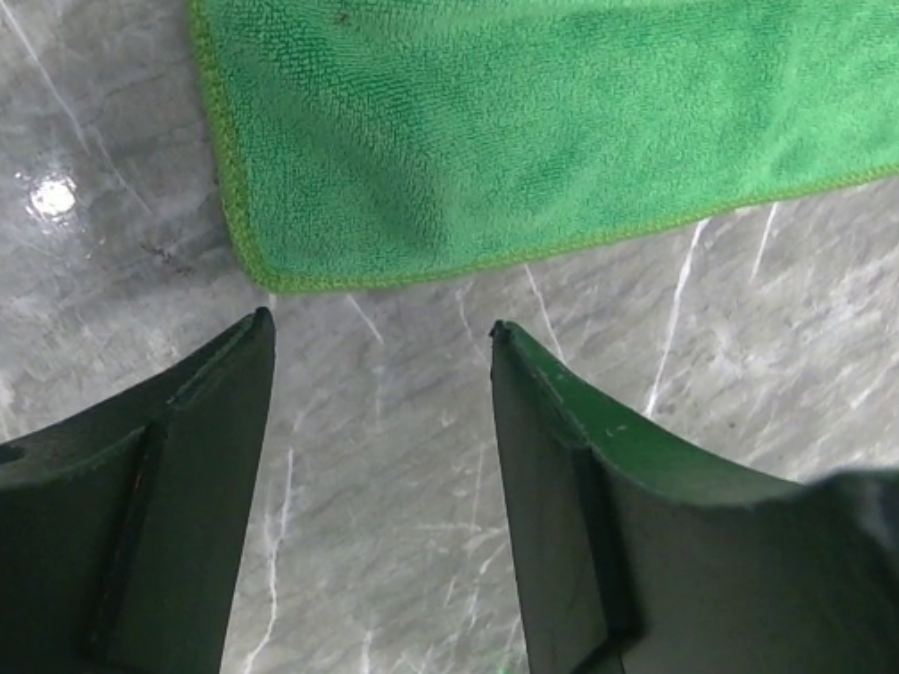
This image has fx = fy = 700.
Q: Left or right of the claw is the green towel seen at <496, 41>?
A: The answer is right.
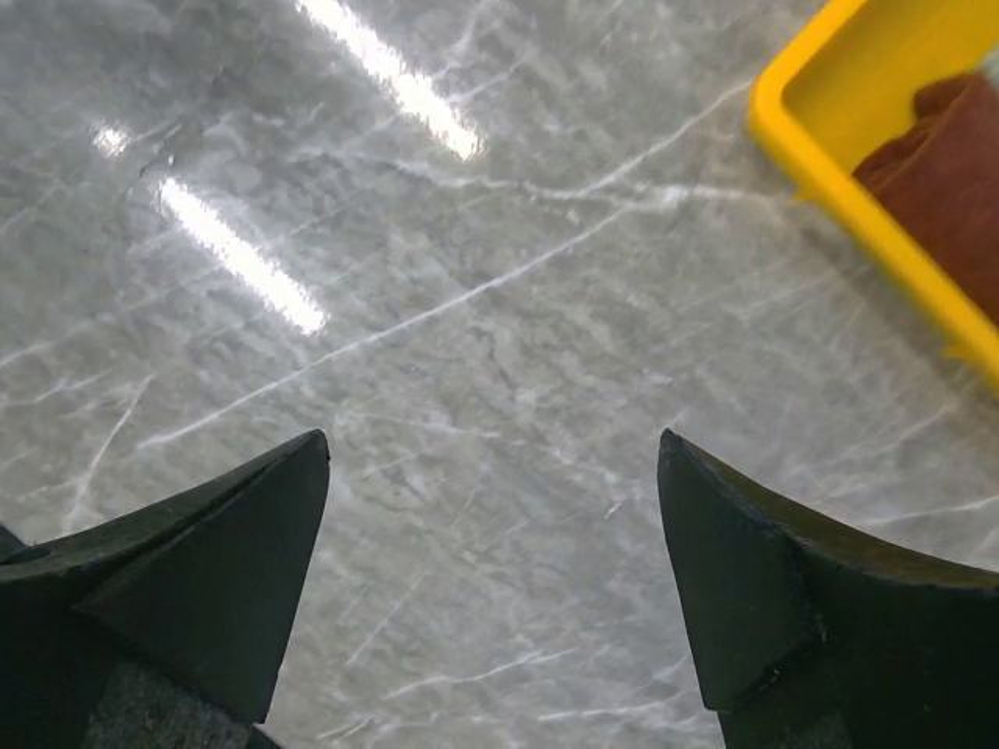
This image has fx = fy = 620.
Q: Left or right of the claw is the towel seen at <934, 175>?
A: The answer is right.
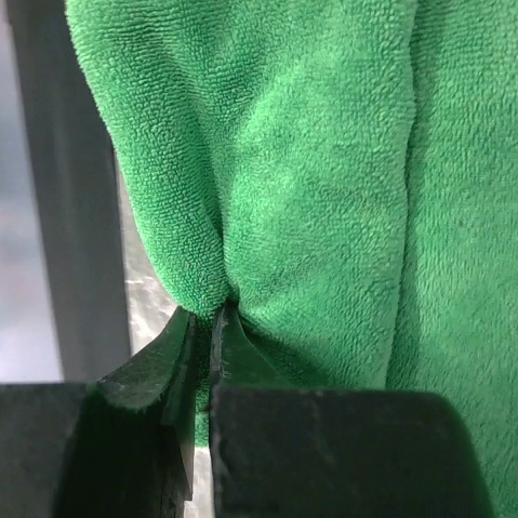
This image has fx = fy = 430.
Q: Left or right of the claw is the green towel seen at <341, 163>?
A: The answer is right.
